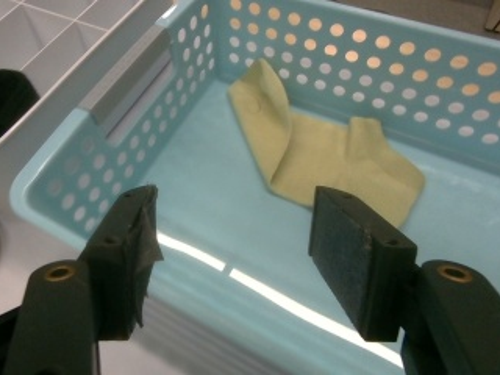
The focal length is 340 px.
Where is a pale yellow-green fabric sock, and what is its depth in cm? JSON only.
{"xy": [311, 152], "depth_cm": 25.3}
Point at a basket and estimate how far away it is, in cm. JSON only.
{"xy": [367, 64], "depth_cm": 23.2}
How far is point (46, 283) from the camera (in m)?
0.064
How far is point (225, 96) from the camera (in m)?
0.292
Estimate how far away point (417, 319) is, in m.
0.067
